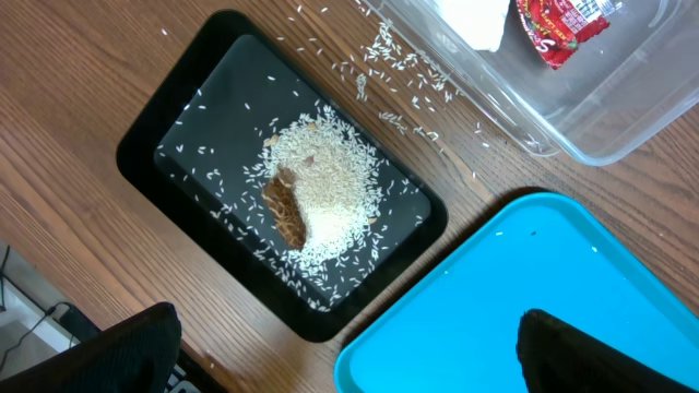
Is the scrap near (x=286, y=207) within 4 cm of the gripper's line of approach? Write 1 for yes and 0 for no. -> 0
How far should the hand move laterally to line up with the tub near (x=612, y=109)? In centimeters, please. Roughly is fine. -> 20 cm right
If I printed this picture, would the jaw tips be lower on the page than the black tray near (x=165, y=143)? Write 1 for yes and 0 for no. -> 1
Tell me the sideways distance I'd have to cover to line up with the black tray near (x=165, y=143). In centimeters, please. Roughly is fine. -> 19 cm left
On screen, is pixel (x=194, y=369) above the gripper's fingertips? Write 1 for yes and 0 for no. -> 0
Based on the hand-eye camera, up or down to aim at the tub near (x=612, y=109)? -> up
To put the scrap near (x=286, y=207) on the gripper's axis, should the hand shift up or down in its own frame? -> down
